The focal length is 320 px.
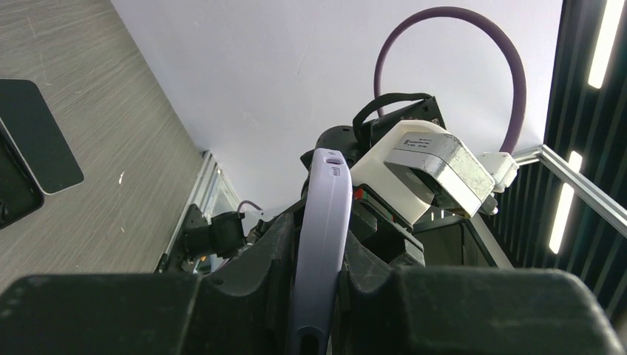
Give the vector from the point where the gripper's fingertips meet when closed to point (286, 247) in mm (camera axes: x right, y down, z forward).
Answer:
(-5, 4, -48)

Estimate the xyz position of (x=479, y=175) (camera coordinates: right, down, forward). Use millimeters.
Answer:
(81, -1, 156)

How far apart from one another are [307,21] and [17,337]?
2.531ft

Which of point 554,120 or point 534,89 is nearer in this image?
point 534,89

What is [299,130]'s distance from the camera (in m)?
0.87

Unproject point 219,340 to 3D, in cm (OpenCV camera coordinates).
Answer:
(-1.3, 2.2, 4.3)

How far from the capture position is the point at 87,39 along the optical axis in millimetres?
544

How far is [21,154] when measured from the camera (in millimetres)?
375

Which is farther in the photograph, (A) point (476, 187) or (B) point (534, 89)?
(B) point (534, 89)

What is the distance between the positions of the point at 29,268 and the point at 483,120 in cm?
98.5

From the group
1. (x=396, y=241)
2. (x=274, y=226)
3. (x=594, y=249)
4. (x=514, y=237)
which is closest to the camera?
(x=274, y=226)

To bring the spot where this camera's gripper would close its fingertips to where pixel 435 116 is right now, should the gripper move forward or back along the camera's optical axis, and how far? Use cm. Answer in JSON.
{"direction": "forward", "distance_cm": 8.9}

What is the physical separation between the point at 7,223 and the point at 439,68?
2.774ft

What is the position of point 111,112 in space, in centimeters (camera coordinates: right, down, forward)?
(-35.5, -11.6, 55.7)

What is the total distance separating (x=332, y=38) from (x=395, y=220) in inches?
25.13

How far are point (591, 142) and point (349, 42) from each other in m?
2.55

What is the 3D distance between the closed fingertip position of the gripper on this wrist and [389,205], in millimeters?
70

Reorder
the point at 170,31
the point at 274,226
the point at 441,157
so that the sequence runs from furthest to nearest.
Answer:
the point at 170,31, the point at 441,157, the point at 274,226

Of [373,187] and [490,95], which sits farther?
[490,95]

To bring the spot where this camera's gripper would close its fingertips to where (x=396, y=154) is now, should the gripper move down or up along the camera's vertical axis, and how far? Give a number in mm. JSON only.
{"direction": "up", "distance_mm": 31}

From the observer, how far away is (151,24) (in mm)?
692

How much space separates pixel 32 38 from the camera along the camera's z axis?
1.453 feet

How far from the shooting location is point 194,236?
0.65 metres

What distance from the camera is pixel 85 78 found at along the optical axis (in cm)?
51.6

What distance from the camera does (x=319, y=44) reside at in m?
0.74

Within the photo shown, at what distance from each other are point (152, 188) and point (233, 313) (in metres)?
0.64

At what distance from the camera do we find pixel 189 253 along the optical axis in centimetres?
65.0
